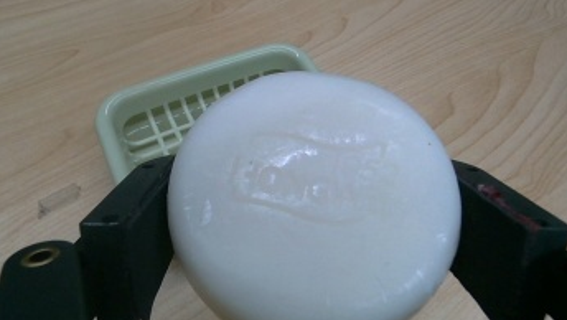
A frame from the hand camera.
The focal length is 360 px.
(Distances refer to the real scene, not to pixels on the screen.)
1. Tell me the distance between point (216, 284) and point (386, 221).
~3.5 cm
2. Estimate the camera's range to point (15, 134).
~19.7 cm
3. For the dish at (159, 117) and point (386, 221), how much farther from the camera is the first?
~12.3 cm
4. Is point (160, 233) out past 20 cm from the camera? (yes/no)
no
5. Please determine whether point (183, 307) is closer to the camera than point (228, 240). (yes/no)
no
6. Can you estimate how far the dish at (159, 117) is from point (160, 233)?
~12.9 cm
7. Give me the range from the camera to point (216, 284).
~6.7 cm
